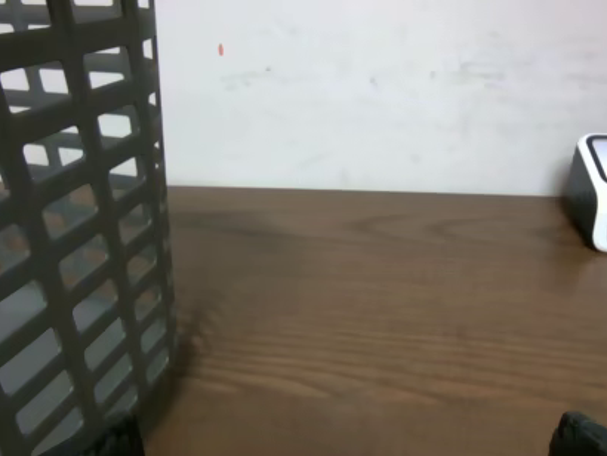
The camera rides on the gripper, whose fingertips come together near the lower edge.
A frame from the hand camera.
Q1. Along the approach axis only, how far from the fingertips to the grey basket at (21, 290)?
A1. I'd say 0.077 m.

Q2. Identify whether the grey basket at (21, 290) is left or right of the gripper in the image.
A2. The grey basket at (21, 290)? left.

